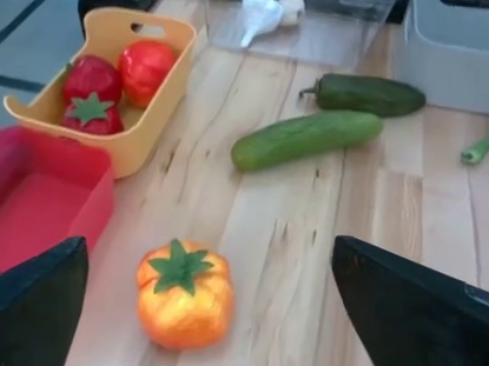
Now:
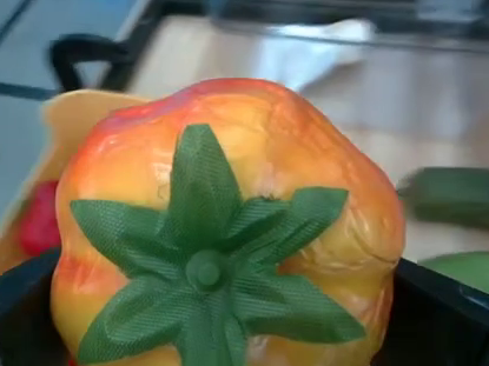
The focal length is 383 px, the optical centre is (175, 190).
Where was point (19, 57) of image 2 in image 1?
[19, 55]
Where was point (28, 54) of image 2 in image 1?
[28, 54]
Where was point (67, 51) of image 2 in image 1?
[94, 0]
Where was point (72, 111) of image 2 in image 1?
[103, 21]
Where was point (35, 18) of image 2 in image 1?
[37, 24]
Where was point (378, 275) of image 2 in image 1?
on the gripper
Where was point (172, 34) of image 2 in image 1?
[170, 2]
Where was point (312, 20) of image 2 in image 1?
out of view
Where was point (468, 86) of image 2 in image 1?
[365, 43]
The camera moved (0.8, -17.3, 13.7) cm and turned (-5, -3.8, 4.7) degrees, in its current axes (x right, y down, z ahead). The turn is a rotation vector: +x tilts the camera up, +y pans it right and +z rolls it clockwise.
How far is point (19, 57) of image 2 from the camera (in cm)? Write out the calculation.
In image 1: (19, 55)
Lens distortion: small
Without the rotation = (19, 55) rotated by (5, 3.8, -4.7) degrees = (31, 33)
Parallax in y = 33 − 57 = -24 px
Pixels from centre = 33 − 190 = -157 px
Depth = (focal length × move down − pixels from centre × move ahead) / parallax = (383 × (-17.3) − (-157) × 13.7) / (-24) = (-6625.9 − (-2150.9)) / (-24) = -4475 / (-24) = 186.5 cm
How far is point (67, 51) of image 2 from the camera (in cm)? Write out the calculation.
In image 1: (94, 0)
Lens distortion: small
Without the rotation = (94, 0) rotated by (5, 3.8, -4.7) degrees = (100, -34)
Parallax in y = -34 − 51 = -85 px
Pixels from centre = -34 − 190 = -224 px
Depth = (focal length × move down − pixels from centre × move ahead) / parallax = (383 × (-17.3) − (-224) × 13.7) / (-85) = (-6625.9 − (-3068.8)) / (-85) = -3557.1 / (-85) = 41.8 cm
